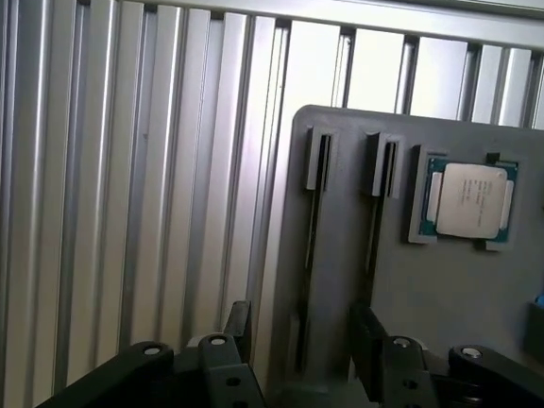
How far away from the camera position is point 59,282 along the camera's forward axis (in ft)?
0.764

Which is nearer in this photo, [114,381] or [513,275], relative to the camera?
[114,381]

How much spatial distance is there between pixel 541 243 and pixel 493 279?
0.122 ft

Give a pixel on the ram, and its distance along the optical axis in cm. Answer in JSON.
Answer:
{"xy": [311, 229], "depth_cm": 22.8}

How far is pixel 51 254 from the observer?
23.1 centimetres

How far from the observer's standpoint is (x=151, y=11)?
8.83 inches

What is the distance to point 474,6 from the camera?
227 millimetres

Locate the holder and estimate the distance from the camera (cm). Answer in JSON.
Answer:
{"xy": [460, 296], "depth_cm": 23.2}

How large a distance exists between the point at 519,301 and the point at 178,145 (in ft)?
0.776

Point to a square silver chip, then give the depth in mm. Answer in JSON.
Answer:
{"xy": [469, 198], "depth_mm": 214}

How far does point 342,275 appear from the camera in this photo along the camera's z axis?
0.753ft

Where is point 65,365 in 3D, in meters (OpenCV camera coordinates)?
(-0.134, 0.105, 0.239)

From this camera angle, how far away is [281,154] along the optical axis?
229mm

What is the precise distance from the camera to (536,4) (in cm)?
22.5

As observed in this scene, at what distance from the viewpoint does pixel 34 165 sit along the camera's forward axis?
0.747ft

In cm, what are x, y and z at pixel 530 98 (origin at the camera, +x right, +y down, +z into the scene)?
(16.3, -6.6, 23.3)

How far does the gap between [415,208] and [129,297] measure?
0.606ft

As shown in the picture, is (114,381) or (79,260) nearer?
(114,381)

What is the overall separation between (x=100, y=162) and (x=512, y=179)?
247 millimetres
